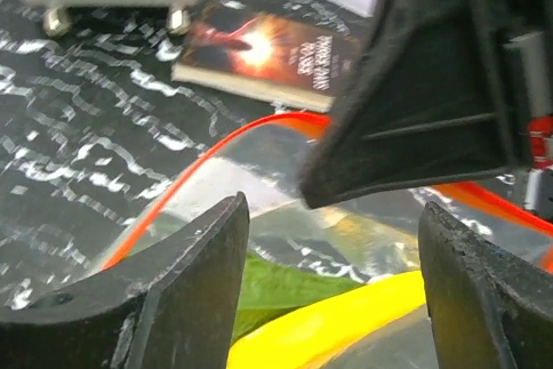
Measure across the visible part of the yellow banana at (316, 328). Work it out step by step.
Actual size ≈ 3.3 cm
Opposite edges: (305, 306), (329, 354)
Apparent size = √((329 - 305)² + (354 - 306)²) = 54 px
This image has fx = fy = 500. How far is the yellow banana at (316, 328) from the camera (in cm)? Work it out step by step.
Distance from the camera = focal length × actual size / apparent size = 500 × 3.3 / 54 = 30.6 cm
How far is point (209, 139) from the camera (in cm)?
49.4
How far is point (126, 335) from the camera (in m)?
0.068
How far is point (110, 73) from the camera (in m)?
0.512
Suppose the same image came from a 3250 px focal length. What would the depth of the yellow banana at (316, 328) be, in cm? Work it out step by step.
Distance from the camera = focal length × actual size / apparent size = 3250 × 3.3 / 54 = 198.6 cm
